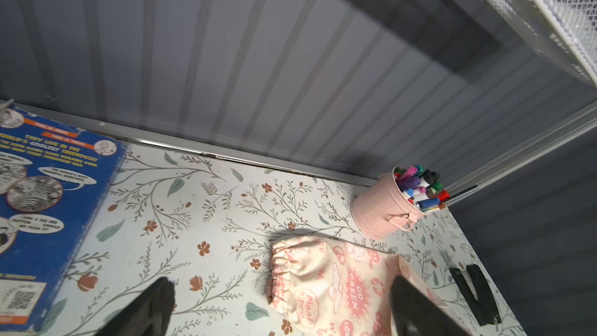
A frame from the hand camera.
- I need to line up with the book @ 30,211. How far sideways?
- With respect to the gripper tips, the lateral displacement of the book @ 30,211 is 240 mm left.
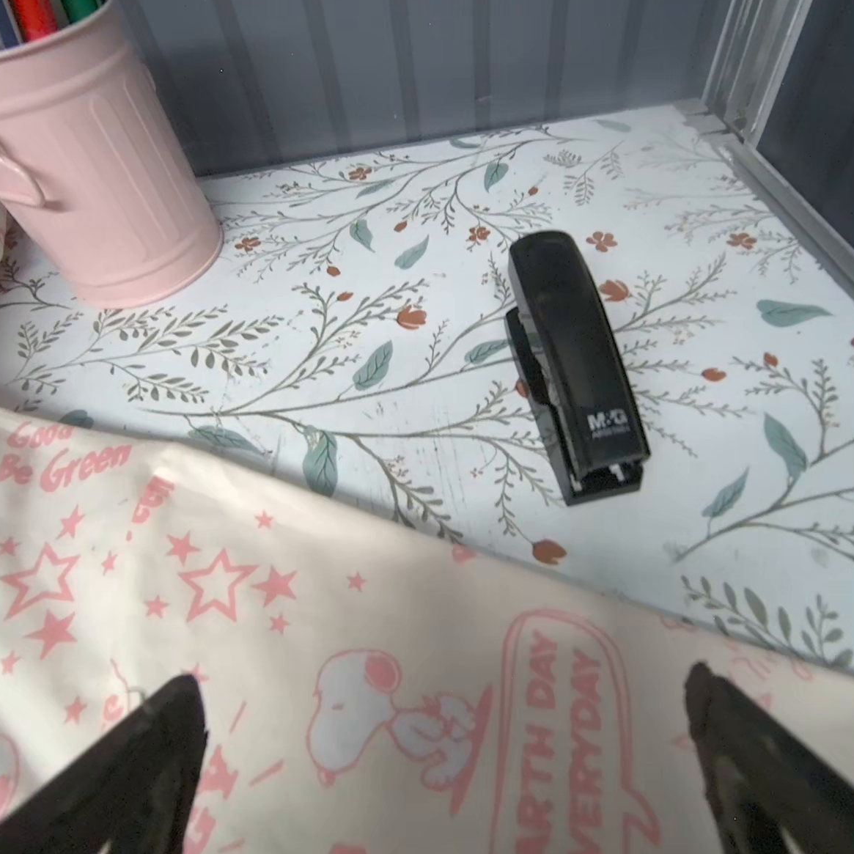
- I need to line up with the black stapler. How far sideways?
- With respect to the gripper tips, the lateral displacement of the black stapler is 42 mm right.
